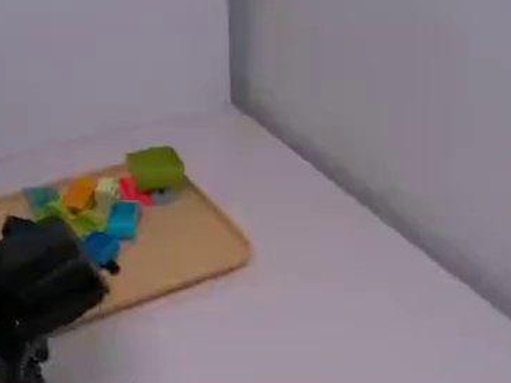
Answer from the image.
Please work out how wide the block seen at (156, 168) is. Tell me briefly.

Roughly 67 mm.

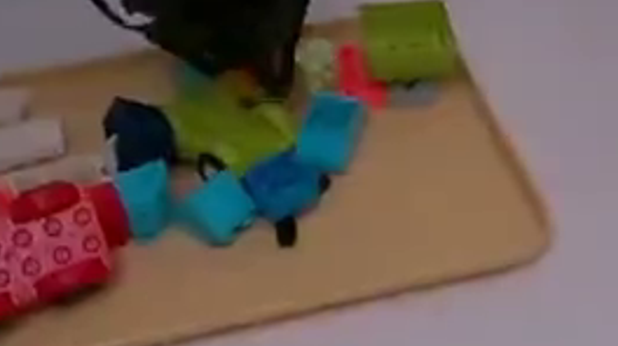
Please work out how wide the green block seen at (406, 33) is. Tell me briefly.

Roughly 61 mm.

